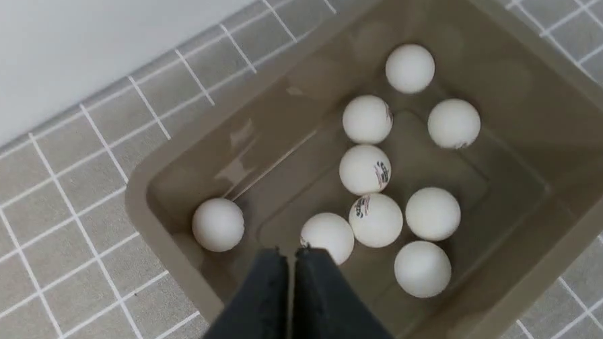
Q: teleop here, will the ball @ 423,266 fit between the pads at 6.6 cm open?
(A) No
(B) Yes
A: B
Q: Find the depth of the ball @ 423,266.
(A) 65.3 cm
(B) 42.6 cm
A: B
